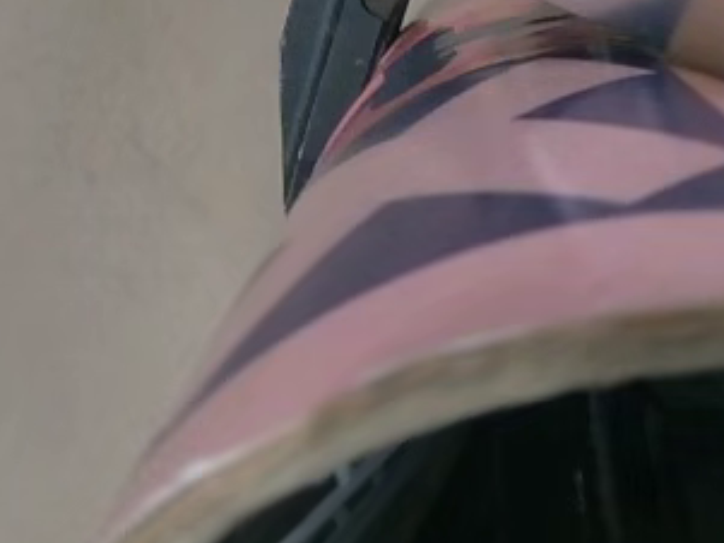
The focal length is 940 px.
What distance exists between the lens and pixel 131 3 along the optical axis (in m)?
0.18

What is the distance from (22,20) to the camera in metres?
0.18

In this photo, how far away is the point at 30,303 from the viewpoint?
0.579ft

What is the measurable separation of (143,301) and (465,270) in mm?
138

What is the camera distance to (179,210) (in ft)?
0.60

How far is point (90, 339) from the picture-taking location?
0.585ft

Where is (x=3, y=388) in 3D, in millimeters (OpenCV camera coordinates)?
(-61, 20, 175)

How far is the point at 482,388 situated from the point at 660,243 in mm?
12

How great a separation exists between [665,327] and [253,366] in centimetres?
2.3

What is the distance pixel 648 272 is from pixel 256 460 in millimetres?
21

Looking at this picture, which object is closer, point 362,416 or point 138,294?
point 362,416

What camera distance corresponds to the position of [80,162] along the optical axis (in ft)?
0.59

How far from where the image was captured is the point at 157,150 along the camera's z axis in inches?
7.19

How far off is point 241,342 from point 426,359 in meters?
0.02

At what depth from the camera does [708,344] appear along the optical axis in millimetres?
42

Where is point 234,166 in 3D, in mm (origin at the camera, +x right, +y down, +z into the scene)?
(-23, -20, 185)

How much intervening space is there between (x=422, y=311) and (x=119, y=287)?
0.14 m

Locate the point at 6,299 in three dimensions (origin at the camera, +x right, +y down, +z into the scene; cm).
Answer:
(-6.1, 0.5, 17.6)

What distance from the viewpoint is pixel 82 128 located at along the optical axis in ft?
0.59
